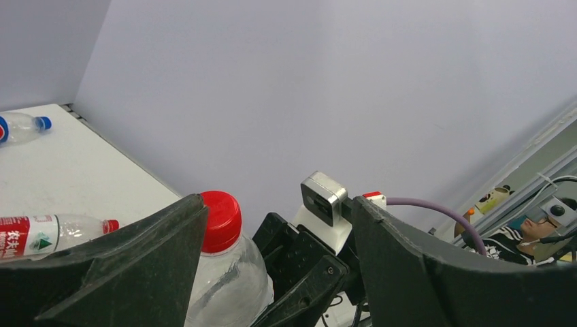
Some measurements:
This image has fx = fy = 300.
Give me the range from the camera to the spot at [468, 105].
67.5 cm
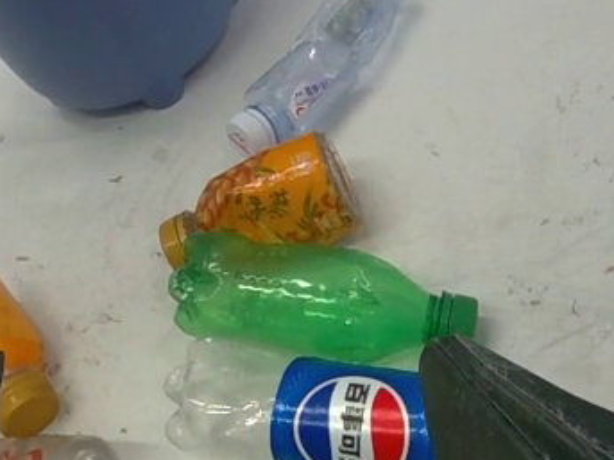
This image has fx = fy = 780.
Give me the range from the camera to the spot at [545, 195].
45.5 cm
